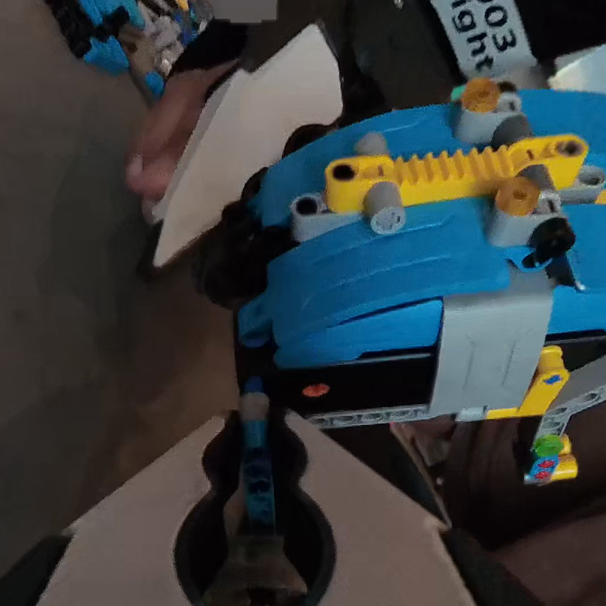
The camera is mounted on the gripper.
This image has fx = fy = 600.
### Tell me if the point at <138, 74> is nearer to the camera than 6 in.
No

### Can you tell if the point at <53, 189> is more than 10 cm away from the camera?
Yes

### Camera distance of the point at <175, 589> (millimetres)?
Close to 75 mm.

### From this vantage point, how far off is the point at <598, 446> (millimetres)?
410 mm or so.

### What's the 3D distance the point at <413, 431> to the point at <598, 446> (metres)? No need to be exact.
That's roughly 0.12 m.

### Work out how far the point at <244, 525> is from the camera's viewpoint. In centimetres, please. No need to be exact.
The camera is 14 cm from the point at <244, 525>.

